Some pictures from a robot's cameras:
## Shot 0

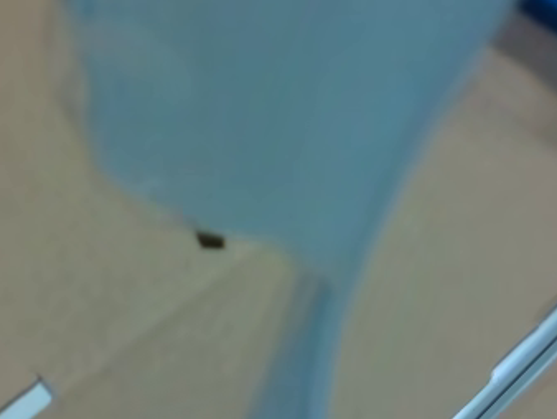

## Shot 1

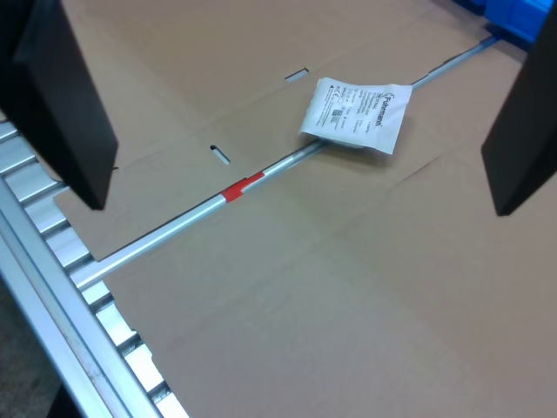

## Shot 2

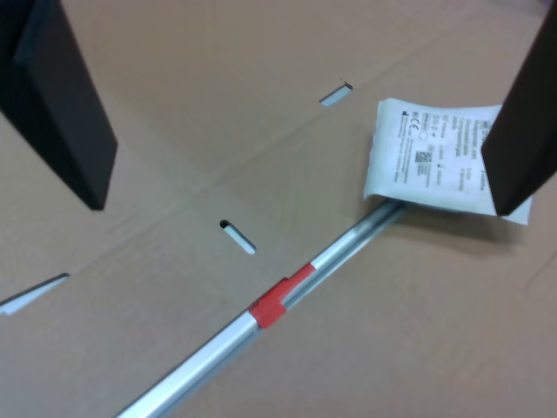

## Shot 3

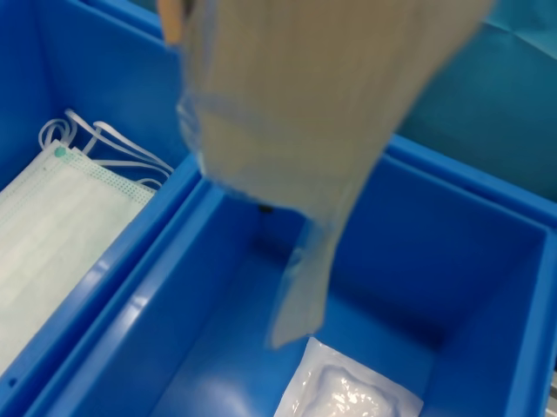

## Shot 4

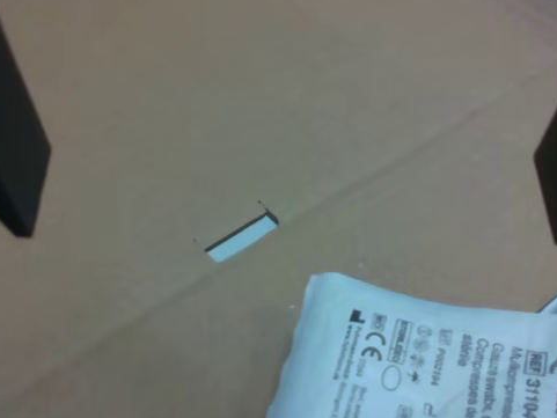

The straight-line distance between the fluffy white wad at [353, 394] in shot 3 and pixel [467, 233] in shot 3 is 112 mm.
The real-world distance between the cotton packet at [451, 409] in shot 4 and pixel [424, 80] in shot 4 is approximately 165 mm.
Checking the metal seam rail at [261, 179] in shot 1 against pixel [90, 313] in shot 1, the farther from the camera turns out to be the metal seam rail at [261, 179] in shot 1.
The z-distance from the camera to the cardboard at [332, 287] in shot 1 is 393 mm.
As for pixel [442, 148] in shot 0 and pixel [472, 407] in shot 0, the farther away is pixel [442, 148] in shot 0.
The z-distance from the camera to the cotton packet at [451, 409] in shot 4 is 166 mm.
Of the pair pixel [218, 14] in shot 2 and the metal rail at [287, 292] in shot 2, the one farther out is pixel [218, 14] in shot 2.
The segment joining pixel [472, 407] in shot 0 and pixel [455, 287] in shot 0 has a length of 38 mm.
